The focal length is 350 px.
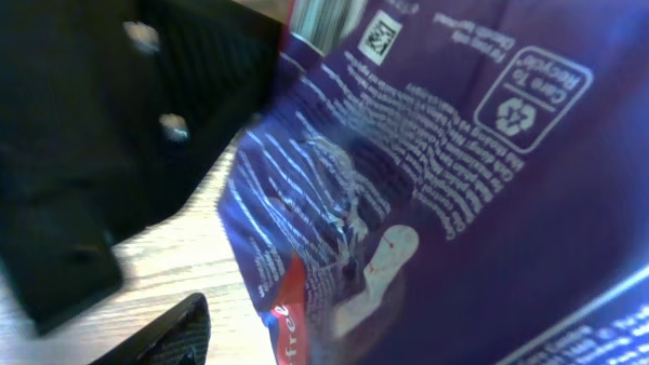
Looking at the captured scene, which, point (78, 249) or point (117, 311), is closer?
point (78, 249)

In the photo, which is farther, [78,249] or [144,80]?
[144,80]

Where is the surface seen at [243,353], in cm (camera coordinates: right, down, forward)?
(-6.2, 13.2, 26.7)

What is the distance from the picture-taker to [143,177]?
0.249ft

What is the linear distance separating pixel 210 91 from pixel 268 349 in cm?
22.1

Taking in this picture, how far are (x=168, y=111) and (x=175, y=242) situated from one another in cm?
14.6

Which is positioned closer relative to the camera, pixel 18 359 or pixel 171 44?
pixel 171 44

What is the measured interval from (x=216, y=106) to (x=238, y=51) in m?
0.02

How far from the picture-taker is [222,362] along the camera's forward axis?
0.28m

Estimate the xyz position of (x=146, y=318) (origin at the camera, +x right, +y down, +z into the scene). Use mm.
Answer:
(-132, 101, 257)

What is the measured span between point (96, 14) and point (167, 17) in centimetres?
2.2

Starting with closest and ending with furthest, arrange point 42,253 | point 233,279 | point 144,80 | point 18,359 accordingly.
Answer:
point 42,253
point 144,80
point 233,279
point 18,359

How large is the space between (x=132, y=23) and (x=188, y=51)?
0.057 feet

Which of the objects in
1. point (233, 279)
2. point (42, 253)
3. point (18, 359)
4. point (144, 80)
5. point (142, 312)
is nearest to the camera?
point (42, 253)

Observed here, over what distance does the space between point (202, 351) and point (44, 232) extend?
0.185 feet

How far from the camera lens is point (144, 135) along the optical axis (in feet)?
0.26

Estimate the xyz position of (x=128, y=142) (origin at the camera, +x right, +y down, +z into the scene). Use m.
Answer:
(-0.041, -0.008, 0.072)

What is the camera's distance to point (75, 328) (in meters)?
0.27

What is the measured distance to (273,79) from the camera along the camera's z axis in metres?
0.12

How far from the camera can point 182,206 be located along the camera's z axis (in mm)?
86

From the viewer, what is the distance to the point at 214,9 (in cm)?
10.0

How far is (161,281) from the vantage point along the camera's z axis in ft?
0.77

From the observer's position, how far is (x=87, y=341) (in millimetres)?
282
